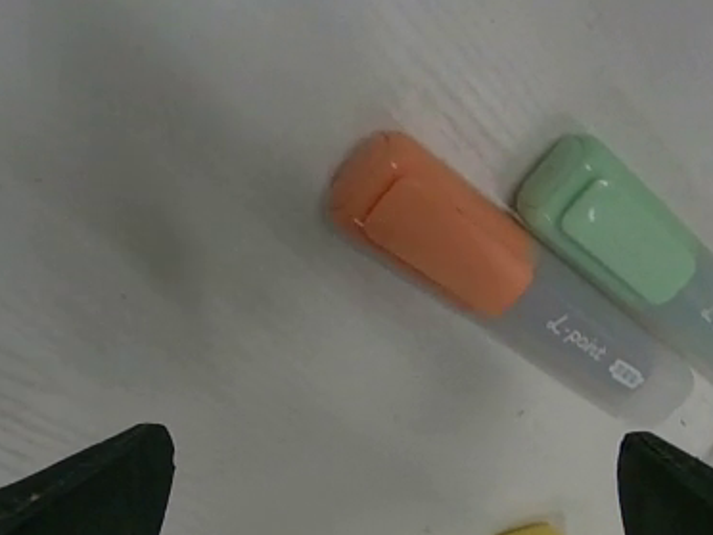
**Should the green highlighter at (637, 250) be moved right or left so that it lands in the horizontal middle of the photo?**
Left.

**To end up at the orange highlighter at (436, 240), should the green highlighter at (637, 250) be nudged left or right?**
Left.

**Can you confirm whether the orange highlighter at (436, 240) is wider than 9mm? Return a boolean.**
True

